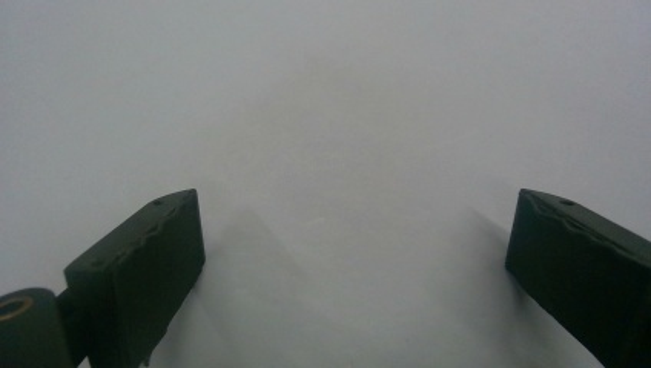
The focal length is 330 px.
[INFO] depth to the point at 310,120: 12.0 centimeters
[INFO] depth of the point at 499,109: 12.2 centimeters
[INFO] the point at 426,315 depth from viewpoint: 9.1 centimeters
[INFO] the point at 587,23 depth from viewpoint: 14.4 centimeters
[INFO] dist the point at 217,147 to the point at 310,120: 3.4 centimeters
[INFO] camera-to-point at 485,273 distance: 9.7 centimeters
